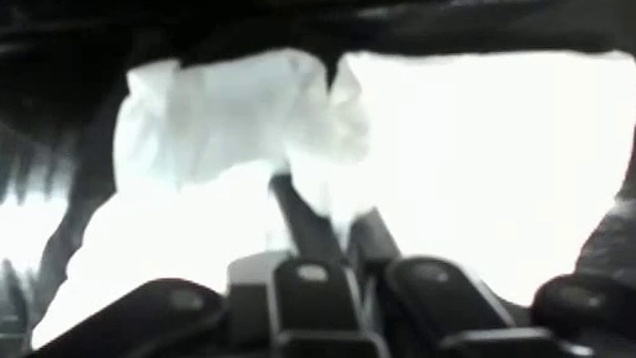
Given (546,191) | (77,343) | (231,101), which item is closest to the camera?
(77,343)

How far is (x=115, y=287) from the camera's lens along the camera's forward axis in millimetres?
166

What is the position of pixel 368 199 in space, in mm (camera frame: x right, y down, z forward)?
(8, 4, 163)

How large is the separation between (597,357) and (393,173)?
2.06 inches

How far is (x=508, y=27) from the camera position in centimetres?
17.5

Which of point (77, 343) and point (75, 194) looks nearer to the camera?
point (77, 343)

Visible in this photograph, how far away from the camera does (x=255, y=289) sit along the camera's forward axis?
128 millimetres

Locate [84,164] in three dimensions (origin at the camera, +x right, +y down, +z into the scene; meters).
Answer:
(-0.043, -0.003, 0.162)

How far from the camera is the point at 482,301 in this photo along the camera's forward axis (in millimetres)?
128

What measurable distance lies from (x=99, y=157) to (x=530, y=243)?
0.085 meters

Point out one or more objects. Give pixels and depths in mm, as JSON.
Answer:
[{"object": "cloth", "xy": [494, 138], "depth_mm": 173}]

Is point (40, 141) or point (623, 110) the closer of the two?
point (40, 141)

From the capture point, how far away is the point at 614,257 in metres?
0.207

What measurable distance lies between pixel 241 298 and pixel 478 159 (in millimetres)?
64

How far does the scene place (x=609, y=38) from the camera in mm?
183

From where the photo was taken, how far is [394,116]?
164 mm

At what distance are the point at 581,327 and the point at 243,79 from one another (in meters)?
0.067

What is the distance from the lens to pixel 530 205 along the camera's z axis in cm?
18.1
